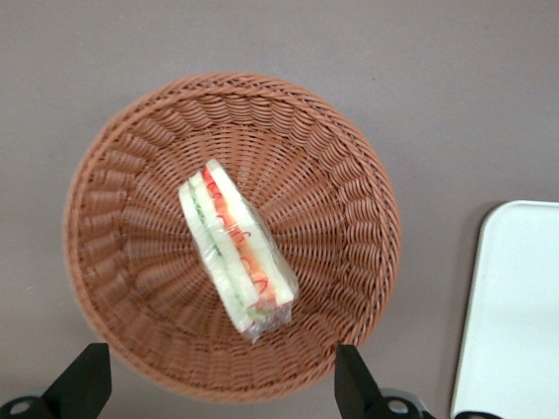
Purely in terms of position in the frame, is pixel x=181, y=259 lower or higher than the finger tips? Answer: higher
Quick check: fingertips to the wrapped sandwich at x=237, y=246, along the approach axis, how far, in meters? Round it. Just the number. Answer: 0.13
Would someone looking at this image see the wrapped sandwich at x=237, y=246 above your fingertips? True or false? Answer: true
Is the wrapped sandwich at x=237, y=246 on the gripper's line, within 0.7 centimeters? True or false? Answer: false
